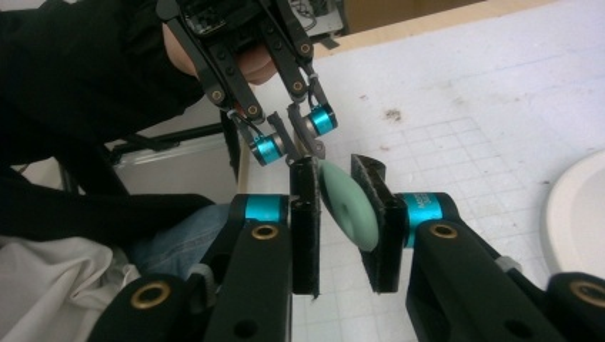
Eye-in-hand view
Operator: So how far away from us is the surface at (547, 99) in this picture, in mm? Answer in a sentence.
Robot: In camera coordinates, the surface at (547, 99) has a depth of 315 mm.
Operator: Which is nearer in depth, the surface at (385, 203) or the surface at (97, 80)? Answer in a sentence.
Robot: Between the surface at (385, 203) and the surface at (97, 80), the one closer to the camera is the surface at (385, 203).
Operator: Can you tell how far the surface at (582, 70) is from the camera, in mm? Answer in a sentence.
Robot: The distance from the camera to the surface at (582, 70) is 333 mm.
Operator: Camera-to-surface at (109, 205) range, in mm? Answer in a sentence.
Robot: Relative to the camera, the surface at (109, 205) sits at a depth of 335 mm.
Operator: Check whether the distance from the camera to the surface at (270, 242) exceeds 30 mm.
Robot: yep
